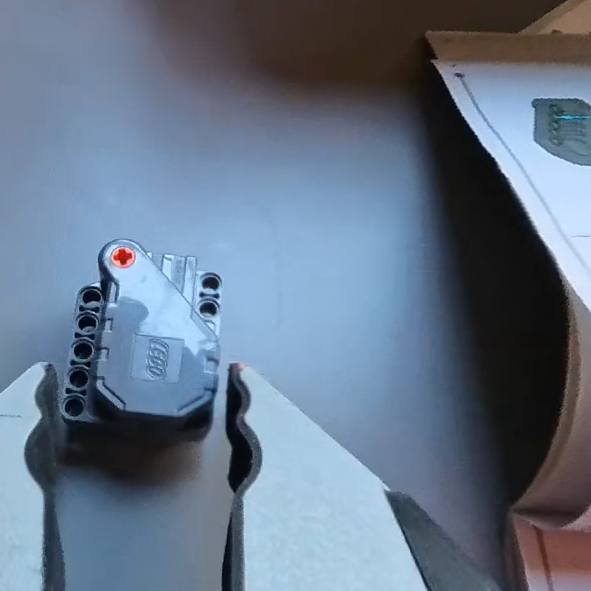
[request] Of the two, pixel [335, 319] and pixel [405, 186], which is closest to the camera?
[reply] pixel [335, 319]
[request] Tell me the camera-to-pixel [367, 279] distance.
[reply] 7.6 inches
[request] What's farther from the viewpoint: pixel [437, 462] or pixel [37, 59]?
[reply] pixel [37, 59]
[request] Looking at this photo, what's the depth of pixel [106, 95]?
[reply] 8.2 inches
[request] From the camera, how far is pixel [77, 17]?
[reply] 8.8 inches
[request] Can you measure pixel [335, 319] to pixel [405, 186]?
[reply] 2.2 inches
